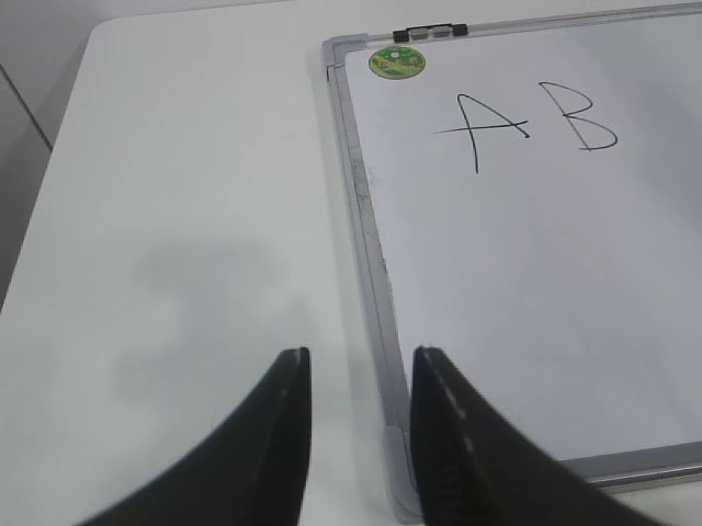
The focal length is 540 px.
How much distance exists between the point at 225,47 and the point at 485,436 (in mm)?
571

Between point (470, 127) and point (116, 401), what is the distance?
36.1 cm

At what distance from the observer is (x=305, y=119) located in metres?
0.50

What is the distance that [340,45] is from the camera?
1.891 feet

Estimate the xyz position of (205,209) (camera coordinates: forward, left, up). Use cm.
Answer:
(42.7, 11.8, 3.0)

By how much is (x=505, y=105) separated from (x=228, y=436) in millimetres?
490

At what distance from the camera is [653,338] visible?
358mm

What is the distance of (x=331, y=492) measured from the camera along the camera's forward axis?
0.30 metres

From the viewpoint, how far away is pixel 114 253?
397 mm

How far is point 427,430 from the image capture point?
0.325 ft

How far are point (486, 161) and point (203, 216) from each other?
241 mm

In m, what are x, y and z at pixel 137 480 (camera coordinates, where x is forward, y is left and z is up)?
(0.297, 0.118, -0.128)

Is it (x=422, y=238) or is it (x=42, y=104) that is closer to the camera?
(x=422, y=238)

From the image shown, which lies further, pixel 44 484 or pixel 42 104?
pixel 42 104

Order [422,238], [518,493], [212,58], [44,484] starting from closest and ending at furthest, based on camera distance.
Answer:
1. [518,493]
2. [44,484]
3. [422,238]
4. [212,58]

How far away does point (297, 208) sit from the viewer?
43.0 centimetres

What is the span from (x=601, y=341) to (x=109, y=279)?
1.110ft

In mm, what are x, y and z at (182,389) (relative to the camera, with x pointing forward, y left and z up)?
(332, 105, -87)

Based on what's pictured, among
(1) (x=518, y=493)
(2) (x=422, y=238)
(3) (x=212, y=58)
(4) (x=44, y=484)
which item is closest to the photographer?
(1) (x=518, y=493)

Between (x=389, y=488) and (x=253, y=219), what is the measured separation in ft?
0.72

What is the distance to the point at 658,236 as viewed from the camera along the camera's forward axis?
0.41 meters

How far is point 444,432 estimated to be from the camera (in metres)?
0.09

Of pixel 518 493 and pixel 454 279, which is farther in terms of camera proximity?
pixel 454 279
